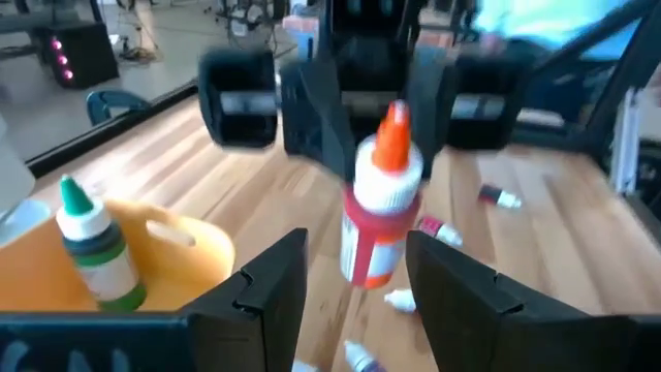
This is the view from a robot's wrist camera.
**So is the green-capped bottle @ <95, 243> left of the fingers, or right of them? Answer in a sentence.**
Relative to the end effector, the green-capped bottle @ <95, 243> falls on the left.

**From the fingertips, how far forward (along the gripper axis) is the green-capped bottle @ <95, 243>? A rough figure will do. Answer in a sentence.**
Looking down the gripper's axis, the fingertips are behind the green-capped bottle @ <95, 243> by 10 cm.

